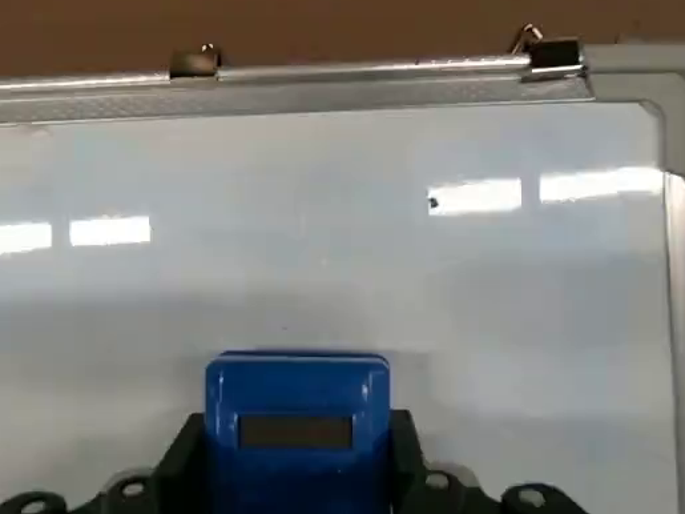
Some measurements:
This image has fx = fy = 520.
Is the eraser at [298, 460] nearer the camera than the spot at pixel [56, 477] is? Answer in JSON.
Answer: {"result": true}
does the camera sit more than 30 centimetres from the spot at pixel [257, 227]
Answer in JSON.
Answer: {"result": false}
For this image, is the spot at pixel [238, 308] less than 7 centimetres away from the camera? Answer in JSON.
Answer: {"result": false}
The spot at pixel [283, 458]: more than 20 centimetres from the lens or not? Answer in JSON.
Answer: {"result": false}
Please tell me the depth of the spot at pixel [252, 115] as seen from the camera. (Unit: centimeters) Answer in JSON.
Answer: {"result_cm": 18}
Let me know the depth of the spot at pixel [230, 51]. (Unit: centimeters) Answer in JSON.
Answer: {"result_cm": 19}
